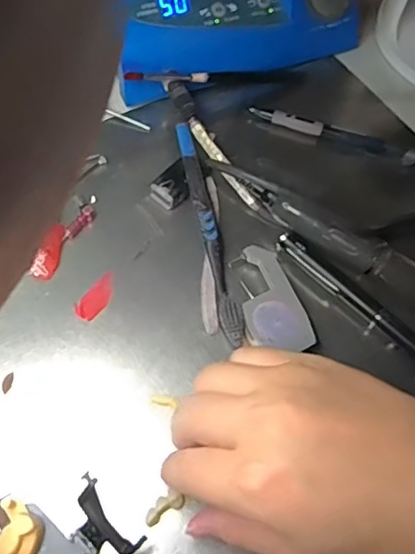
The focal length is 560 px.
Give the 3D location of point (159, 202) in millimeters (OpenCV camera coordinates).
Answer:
(-35, -55, 402)

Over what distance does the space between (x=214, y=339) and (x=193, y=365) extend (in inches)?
0.84

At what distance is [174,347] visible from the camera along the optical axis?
357mm

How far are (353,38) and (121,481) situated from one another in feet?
1.353

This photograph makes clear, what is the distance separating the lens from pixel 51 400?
33.4 centimetres

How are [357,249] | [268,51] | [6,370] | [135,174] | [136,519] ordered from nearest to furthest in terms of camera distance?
[136,519] → [6,370] → [357,249] → [135,174] → [268,51]

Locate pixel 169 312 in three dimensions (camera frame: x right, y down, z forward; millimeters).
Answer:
(-26, 22, 367)

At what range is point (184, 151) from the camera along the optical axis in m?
0.402

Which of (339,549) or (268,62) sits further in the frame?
(268,62)

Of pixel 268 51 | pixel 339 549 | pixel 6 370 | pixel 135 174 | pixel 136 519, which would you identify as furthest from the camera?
pixel 268 51

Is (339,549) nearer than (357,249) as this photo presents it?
Yes

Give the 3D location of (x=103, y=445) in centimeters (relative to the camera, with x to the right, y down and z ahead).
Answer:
(-6.1, 9.6, 32.8)

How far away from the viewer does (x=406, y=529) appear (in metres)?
0.222

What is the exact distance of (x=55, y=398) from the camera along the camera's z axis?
0.335 metres

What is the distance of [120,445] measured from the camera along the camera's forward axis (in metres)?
0.328

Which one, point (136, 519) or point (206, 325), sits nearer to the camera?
point (136, 519)

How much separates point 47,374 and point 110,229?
0.110 m

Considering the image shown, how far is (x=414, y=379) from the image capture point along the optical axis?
0.372m

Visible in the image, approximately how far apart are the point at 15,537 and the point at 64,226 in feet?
0.637

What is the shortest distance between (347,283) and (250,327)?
73mm

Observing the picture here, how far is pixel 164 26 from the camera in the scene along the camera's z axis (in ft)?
1.357

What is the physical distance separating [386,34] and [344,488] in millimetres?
418

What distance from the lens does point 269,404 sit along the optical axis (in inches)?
9.34
